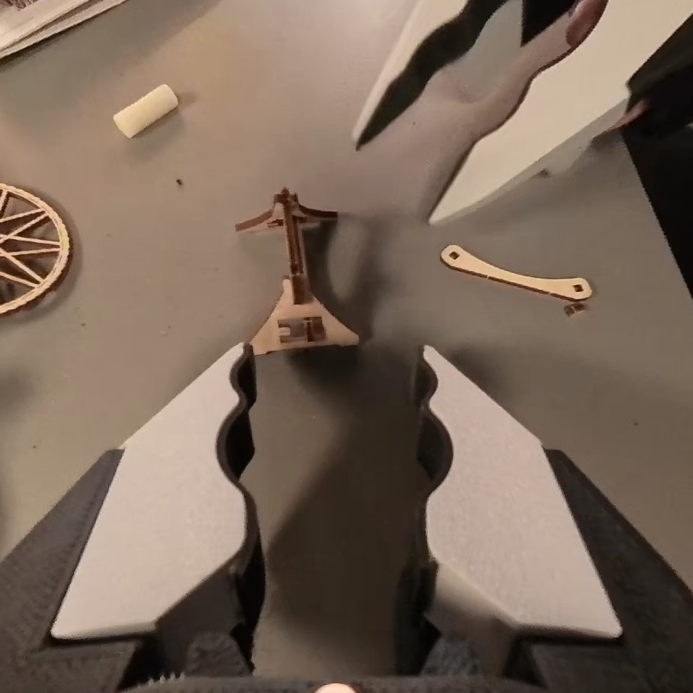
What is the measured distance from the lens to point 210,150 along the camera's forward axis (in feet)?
0.69

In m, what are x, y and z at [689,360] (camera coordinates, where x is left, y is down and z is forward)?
(-0.123, 0.006, 0.170)

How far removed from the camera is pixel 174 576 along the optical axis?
65 millimetres

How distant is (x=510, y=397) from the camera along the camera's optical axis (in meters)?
0.16

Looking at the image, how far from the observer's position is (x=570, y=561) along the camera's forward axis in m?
0.07

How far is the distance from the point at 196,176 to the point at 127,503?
161 millimetres

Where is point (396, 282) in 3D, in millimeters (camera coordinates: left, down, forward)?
(-19, -23, 182)

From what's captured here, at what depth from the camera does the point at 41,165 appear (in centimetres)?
20.4

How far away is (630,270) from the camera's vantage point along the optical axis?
18.7cm

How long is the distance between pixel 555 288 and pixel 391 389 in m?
0.07

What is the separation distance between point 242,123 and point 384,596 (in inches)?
7.87

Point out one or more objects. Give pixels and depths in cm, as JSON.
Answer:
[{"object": "thin curved wooden strip", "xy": [515, 277], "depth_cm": 18.0}, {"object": "small cream cylinder", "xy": [145, 118], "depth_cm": 21.0}, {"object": "small wooden sub-assembly", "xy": [296, 287], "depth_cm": 15.4}]

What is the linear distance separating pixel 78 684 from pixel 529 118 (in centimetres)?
17.2

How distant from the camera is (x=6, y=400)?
0.513 ft

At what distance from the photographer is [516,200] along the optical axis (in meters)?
0.20
